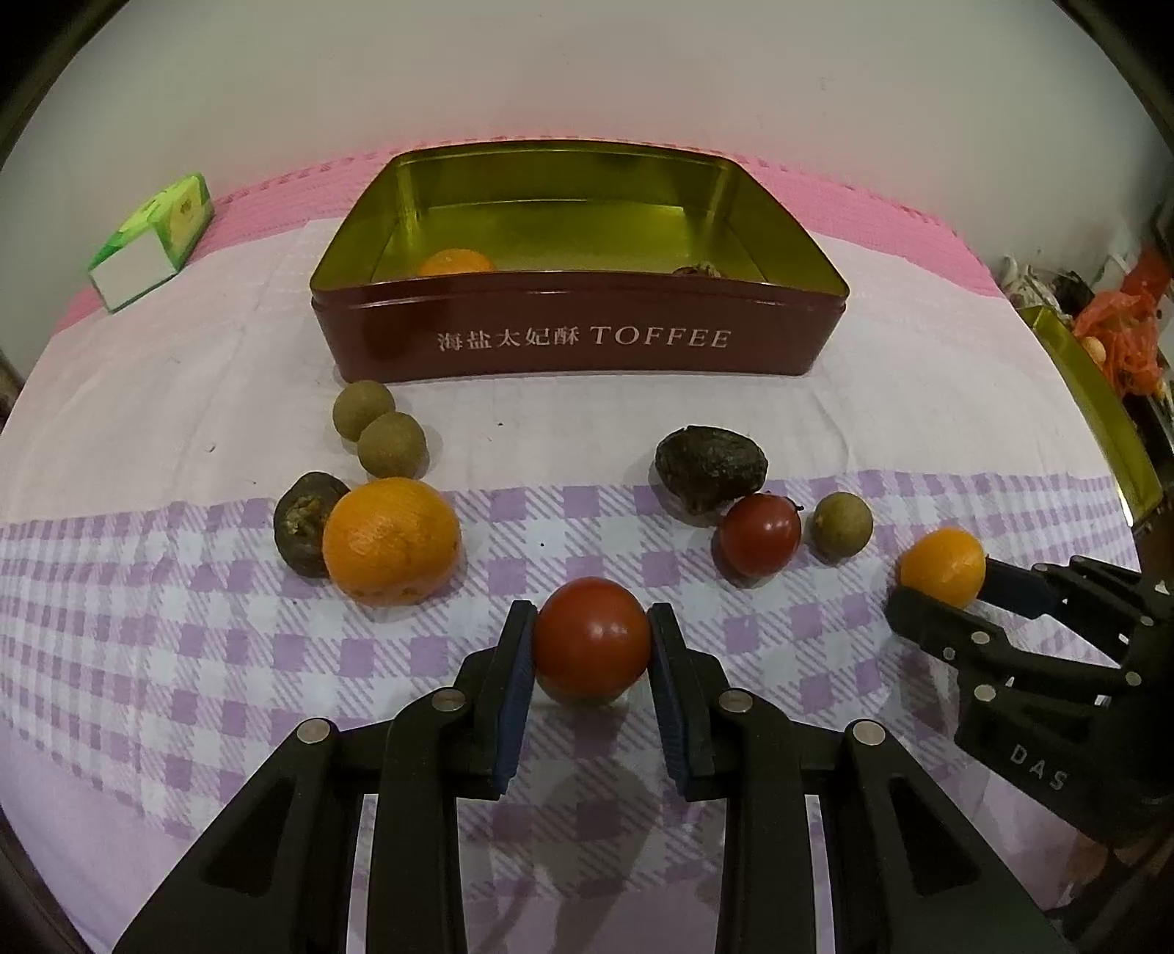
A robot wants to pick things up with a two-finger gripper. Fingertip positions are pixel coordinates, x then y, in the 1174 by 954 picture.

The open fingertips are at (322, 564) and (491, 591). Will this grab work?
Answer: Yes

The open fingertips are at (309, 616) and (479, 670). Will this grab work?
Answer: No

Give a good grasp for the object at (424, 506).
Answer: [[332, 623], [481, 500]]

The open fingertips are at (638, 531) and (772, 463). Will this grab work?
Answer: Yes

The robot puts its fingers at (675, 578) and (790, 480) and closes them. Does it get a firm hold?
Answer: Yes

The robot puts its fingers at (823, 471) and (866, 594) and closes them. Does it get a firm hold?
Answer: Yes

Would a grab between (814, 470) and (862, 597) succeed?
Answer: Yes

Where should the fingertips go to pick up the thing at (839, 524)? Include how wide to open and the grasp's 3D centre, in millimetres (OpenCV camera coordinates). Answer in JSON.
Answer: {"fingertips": [[798, 485], [867, 581]], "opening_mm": 47, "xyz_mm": [94, 13, 157]}

